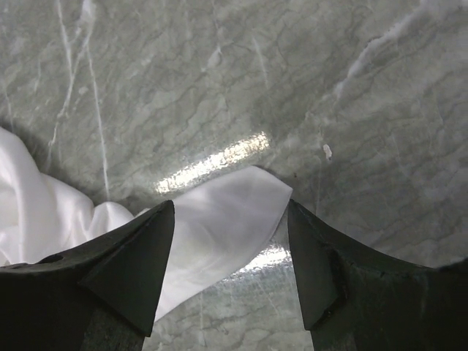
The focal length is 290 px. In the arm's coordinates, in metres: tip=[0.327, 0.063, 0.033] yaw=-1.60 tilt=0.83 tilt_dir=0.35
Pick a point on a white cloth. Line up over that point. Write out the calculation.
White cloth: at (228, 217)
Where the gripper would land: (245, 201)
Gap right in the picture: about -0.011 m
Gap up in the picture: about -0.010 m
Picture right, in the arm's axes = (cos(yaw), sin(yaw)) = (cos(-1.60), sin(-1.60)) = (-0.029, -1.000)
Picture up, in the arm's axes = (-sin(yaw), cos(yaw)) = (1.000, -0.029)
Move = gap right * picture right + gap up * picture up = -0.011 * (-0.029, -1.000) + (-0.010) * (1.000, -0.029) = (-0.010, 0.011) m
New position = tip + move = (0.327, 0.063) + (-0.010, 0.011) = (0.317, 0.074) m
Length of the move = sqrt((-0.010)^2 + 0.011^2) = 0.015 m
Lined up already (within 0.02 m)? 0.015 < 0.02, so yes
